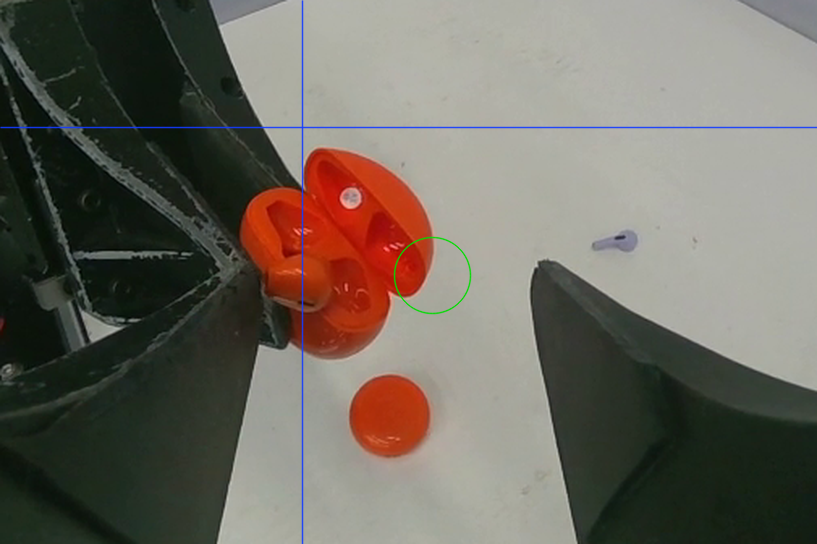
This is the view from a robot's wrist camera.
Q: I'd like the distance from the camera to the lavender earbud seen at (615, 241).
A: 18.4 inches
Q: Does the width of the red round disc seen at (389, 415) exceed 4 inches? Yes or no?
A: no
